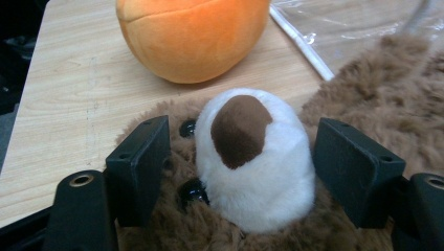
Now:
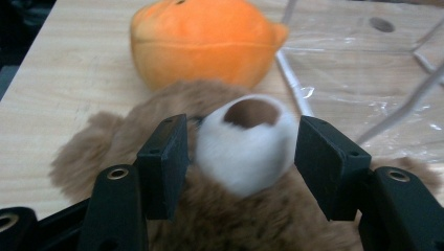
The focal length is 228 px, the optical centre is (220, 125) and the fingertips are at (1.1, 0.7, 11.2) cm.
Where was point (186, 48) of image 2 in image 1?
[177, 14]
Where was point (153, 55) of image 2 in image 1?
[146, 31]
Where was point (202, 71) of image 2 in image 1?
[199, 36]
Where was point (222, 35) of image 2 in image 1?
out of view
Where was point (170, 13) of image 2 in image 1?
out of view
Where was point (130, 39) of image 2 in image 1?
[119, 22]
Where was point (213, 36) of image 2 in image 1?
out of view
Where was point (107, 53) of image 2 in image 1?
[103, 52]
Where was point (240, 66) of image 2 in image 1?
[237, 20]
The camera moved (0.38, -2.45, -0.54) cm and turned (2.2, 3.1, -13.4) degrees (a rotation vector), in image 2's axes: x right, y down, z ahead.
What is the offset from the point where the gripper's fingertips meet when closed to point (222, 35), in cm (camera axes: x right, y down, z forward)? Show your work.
In image 1: out of view, so can't triangulate
Depth by eye ≈ 17.7 cm
Right of the camera = (x - centre x) · depth / focal length = (222 - 220) · 17.7 / 228 = 0.2 cm
Down from the camera = (y - centre y) · depth / focal length = (35 - 125) · 17.7 / 228 = -7.0 cm
From the fingertips = (right, down, depth) - fingertips = (0.2, -7.0, 17.7) - (1.1, 0.7, 11.2) = (-0.9, -7.7, 6.5) cm
If I closed now, would that point be between the fingertips? no
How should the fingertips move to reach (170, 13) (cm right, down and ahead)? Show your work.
In image 1: out of view, so can't triangulate
Depth by eye ≈ 17.3 cm
Right of the camera = (x - centre x) · depth / focal length = (170 - 220) · 17.3 / 228 = -3.8 cm
Down from the camera = (y - centre y) · depth / focal length = (13 - 125) · 17.3 / 228 = -8.5 cm
From the fingertips = (right, down, depth) - fingertips = (-3.8, -8.5, 17.3) - (1.1, 0.7, 11.2) = (-4.9, -9.2, 6.1) cm
If I closed now, would that point be between the fingertips? no
